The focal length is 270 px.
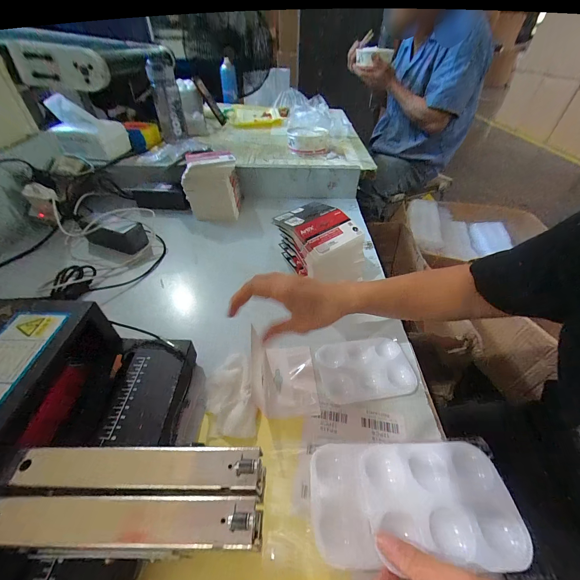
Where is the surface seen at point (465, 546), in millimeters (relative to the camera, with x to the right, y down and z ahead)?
(134, 197, 206)

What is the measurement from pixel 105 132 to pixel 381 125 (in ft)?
3.24

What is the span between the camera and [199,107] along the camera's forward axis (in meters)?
1.00

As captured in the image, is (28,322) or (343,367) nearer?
(28,322)

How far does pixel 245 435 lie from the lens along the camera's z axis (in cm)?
30.4

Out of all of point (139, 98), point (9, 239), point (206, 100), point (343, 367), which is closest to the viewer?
point (343, 367)

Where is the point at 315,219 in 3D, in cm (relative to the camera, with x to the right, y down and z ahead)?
(4.1, -11.5, 44.2)

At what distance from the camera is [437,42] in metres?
0.80

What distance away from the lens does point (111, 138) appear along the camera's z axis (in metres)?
0.73

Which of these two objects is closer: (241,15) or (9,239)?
(9,239)

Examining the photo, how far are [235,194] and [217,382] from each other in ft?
1.51

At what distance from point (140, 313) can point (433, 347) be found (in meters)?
0.55

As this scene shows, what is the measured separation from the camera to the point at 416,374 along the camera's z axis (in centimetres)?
36.2

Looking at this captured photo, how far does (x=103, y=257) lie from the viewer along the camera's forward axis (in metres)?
0.54

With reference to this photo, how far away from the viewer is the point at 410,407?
33.4cm

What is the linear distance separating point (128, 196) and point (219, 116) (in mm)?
605

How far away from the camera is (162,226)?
2.009ft

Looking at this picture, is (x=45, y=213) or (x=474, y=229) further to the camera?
(x=474, y=229)

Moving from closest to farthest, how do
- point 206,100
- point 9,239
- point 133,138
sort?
1. point 9,239
2. point 133,138
3. point 206,100

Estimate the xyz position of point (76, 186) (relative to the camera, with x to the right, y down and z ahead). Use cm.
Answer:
(-51.3, -24.9, 64.8)

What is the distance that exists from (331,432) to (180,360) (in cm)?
20.0

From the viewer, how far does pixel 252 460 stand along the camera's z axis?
0.621 feet

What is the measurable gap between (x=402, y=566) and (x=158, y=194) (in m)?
0.77
